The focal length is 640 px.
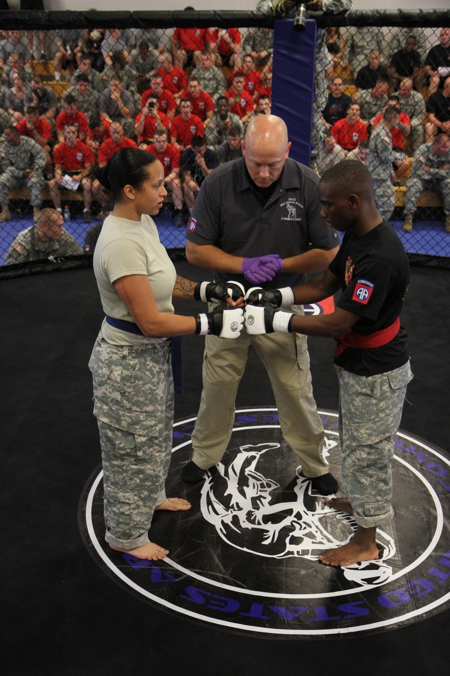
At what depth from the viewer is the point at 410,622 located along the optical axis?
7.00ft

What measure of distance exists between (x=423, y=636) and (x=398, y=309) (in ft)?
3.51

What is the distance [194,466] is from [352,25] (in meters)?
2.83

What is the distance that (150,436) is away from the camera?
2301 mm

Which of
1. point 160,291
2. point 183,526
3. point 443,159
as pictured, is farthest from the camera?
point 443,159

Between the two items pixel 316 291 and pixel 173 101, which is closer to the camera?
pixel 316 291

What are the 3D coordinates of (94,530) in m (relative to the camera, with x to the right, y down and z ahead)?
(-0.52, 0.77, 2.57)

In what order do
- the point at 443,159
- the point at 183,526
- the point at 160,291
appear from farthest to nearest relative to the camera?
the point at 443,159
the point at 183,526
the point at 160,291

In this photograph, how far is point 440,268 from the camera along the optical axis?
213 inches

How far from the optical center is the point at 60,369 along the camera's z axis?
3846 mm

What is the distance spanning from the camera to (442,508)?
2668 mm

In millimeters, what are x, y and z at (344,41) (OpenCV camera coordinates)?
(1356, -3360, 7277)

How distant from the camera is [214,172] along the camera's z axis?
8.68 feet

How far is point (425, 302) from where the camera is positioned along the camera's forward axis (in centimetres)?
476

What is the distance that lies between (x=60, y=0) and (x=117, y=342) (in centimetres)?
801

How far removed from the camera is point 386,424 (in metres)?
2.21

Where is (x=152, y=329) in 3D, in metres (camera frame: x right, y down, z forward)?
(-0.24, -0.03, 2.10)

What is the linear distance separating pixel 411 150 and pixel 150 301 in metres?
5.24

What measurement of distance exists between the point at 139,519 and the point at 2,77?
6132 millimetres

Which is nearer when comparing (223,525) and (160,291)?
(160,291)

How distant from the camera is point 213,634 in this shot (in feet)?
6.88

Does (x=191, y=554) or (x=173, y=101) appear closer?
(x=191, y=554)

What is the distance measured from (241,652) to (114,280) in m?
1.25
